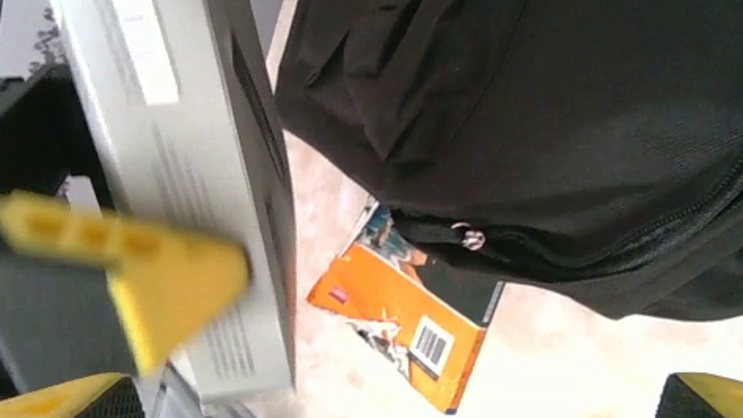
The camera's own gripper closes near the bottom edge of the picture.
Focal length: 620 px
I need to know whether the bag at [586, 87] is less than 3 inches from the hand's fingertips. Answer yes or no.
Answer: no
